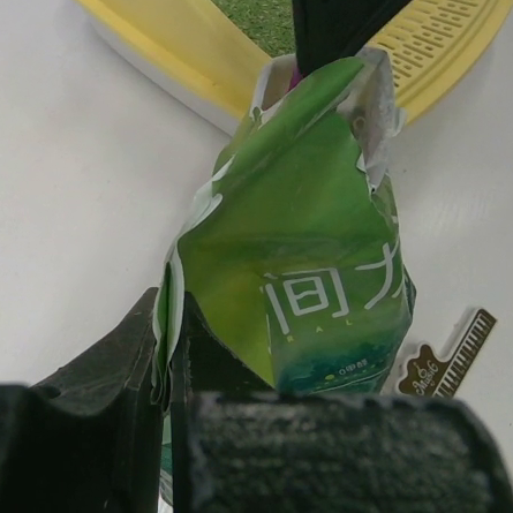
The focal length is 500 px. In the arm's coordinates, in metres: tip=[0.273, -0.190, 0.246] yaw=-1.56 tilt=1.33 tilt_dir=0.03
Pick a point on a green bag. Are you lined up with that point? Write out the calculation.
Green bag: pixel (300, 291)
Going straight down, the gripper lands at: (211, 403)
Offset right in the picture ≈ 0.044 m
Offset up in the picture ≈ 0.018 m
Picture right, in the arm's axes = (cos(yaw), sin(yaw)) = (cos(-1.56), sin(-1.56)) = (0.011, -1.000)
Picture up, in the arm's axes = (-sin(yaw), cos(yaw)) = (1.000, 0.011)
Move = offset right · picture right + offset up · picture up = 0.044 · (0.011, -1.000) + 0.018 · (1.000, 0.011) = (0.018, -0.044) m
New position = tip + move = (0.273, -0.190) + (0.018, -0.044) = (0.291, -0.234) m
Length of the move = √(0.018² + (-0.044)²) = 0.048 m
Lined up (within 0.02 m)? 0.048 ≥ 0.02, so no
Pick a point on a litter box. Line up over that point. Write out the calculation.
Litter box: pixel (157, 20)
Going straight down, the gripper lands at: (211, 403)
Offset right in the picture ≈ -0.035 m
Offset up in the picture ≈ 0.271 m
Picture right, in the arm's axes = (cos(yaw), sin(yaw)) = (cos(-1.56), sin(-1.56)) = (0.011, -1.000)
Picture up, in the arm's axes = (-sin(yaw), cos(yaw)) = (1.000, 0.011)
Move = offset right · picture right + offset up · picture up = -0.035 · (0.011, -1.000) + 0.271 · (1.000, 0.011) = (0.271, 0.038) m
New position = tip + move = (0.273, -0.190) + (0.271, 0.038) = (0.544, -0.152) m
Length of the move = √(0.271² + 0.038²) = 0.274 m
Lined up already (within 0.02 m)? 0.274 ≥ 0.02, so no
